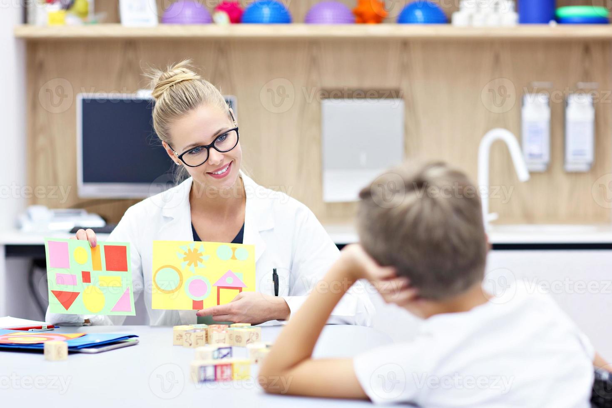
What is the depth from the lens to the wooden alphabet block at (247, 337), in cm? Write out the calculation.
Opposite edges: (230, 337), (260, 335)
Actual size across the view ≈ 5.2 cm
Apparent size = √((260 - 230)² + (337 - 335)²) = 30 px
Focal length ≈ 1340 px
Distance = focal length · actual size / apparent size = 1340 · 5.2 / 30 = 232.3 cm
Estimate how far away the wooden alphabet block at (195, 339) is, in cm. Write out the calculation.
Opposite edges: (183, 338), (205, 338)
Actual size across the view ≈ 4.0 cm
Apparent size = 205 - 183 = 22 px
Distance = focal length · actual size / apparent size = 1340 · 4.0 / 22 = 243.6 cm
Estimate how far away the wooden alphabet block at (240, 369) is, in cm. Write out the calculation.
Opposite edges: (241, 359), (241, 380)
Actual size across the view ≈ 3.5 cm
Apparent size = 380 - 359 = 21 px
Distance = focal length · actual size / apparent size = 1340 · 3.5 / 21 = 223.3 cm
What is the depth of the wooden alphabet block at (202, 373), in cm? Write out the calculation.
Opposite edges: (190, 371), (215, 371)
Actual size across the view ≈ 4.0 cm
Apparent size = 215 - 190 = 25 px
Distance = focal length · actual size / apparent size = 1340 · 4.0 / 25 = 214.4 cm
